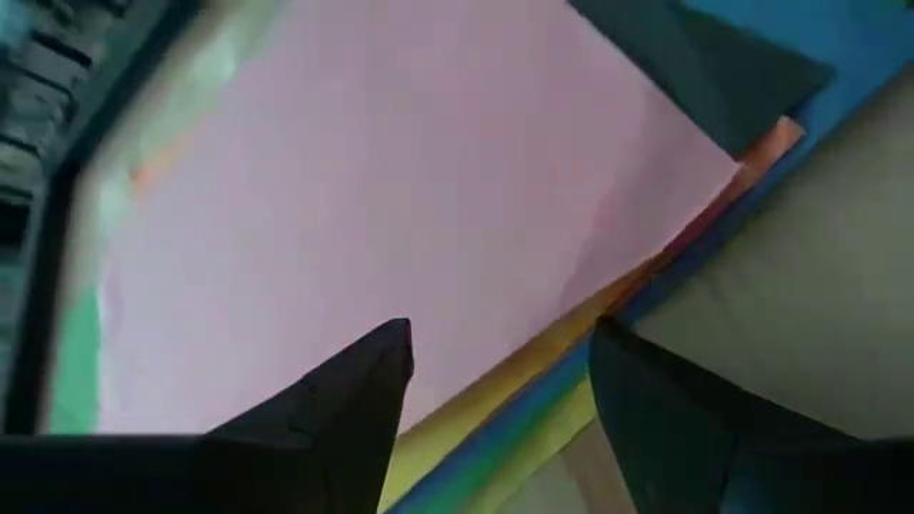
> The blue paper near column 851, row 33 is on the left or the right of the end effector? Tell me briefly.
Right, I think.
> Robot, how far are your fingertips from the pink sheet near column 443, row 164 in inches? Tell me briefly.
2.8 inches in a straight line.
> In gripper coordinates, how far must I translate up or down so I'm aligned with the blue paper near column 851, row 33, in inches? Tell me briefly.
Go 2.7 inches up.
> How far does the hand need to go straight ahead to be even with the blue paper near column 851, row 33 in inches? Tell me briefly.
Approximately 0.4 inches.
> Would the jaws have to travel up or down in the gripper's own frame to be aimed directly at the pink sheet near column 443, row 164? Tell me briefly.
Move the gripper up.
